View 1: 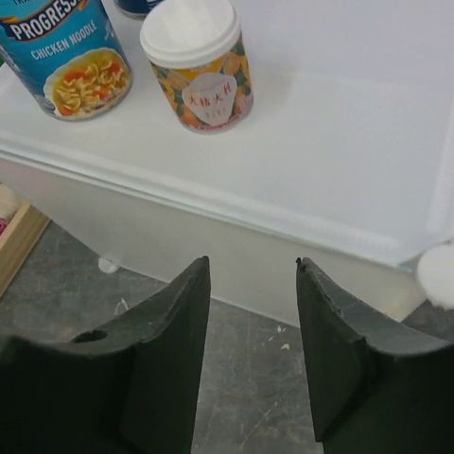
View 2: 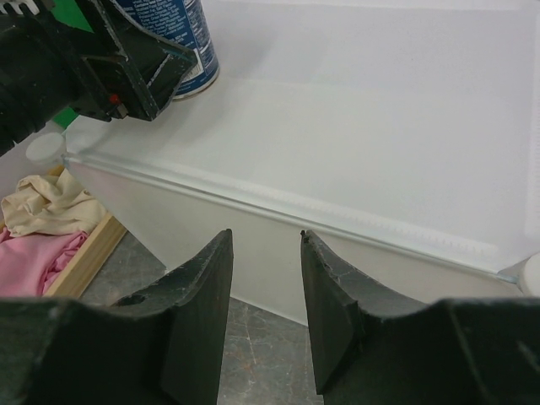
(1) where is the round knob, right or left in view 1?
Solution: right
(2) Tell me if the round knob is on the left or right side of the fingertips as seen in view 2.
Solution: left
